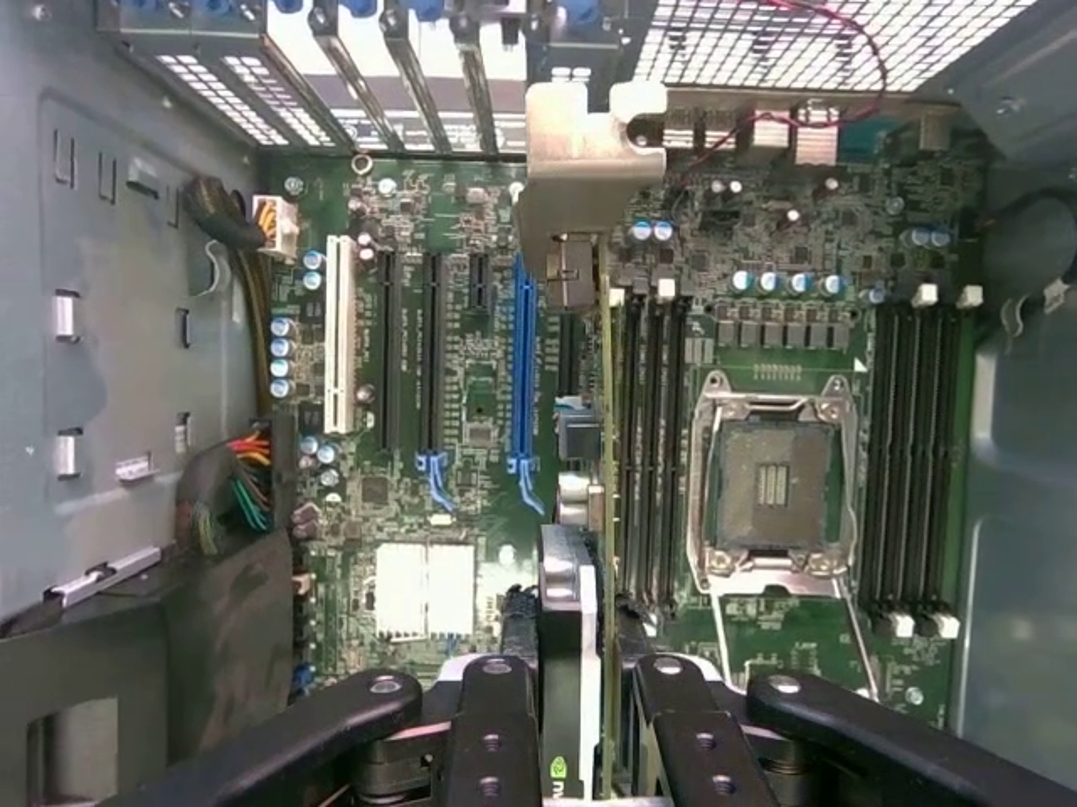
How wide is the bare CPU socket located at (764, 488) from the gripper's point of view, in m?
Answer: 0.053 m.
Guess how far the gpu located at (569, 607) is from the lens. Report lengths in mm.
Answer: 130 mm.
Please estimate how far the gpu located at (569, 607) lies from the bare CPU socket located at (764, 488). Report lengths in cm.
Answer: 19.8 cm.
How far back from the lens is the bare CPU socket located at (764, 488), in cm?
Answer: 30.2 cm.
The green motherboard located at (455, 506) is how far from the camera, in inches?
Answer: 11.9 in.
